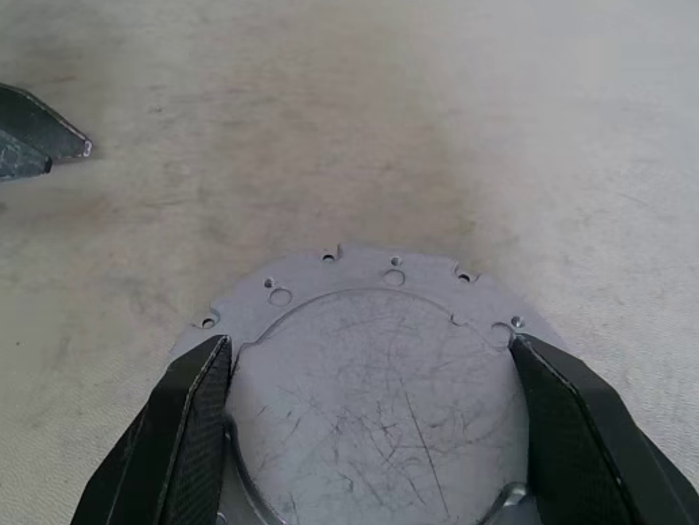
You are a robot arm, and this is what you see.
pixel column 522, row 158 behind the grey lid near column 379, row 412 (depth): 7.0 cm
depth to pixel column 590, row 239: 14.9 cm
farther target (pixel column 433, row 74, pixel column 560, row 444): pixel column 433, row 74
